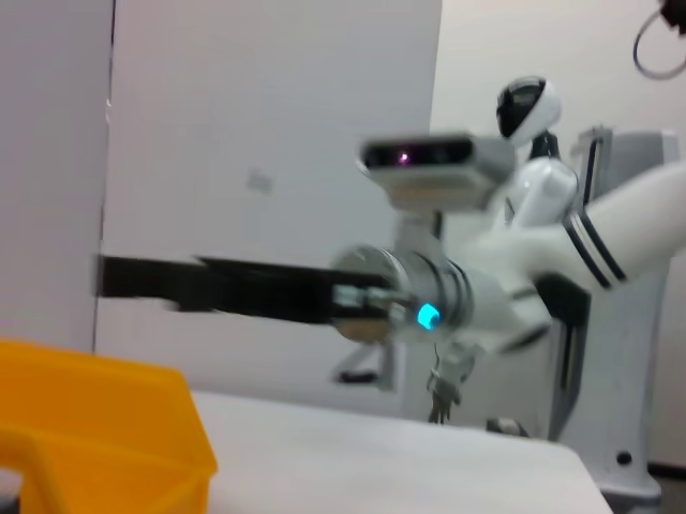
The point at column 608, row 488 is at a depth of 194.6 cm.
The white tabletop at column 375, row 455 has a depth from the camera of 65.9 cm.
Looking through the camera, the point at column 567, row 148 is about 252.4 cm away.
